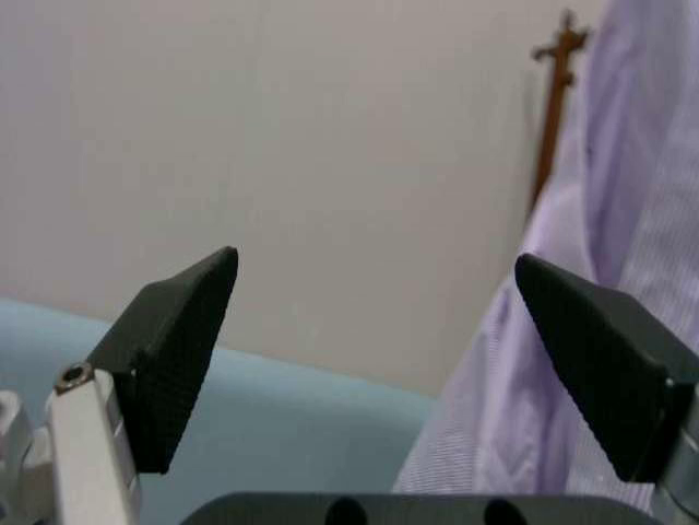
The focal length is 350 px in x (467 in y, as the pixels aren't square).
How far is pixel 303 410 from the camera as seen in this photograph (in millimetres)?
629

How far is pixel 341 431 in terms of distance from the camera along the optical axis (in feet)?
2.161

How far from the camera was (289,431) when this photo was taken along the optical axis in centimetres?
61.7

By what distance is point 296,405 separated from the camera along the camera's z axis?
625 millimetres

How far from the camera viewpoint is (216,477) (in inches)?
22.15

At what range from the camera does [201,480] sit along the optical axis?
0.553m
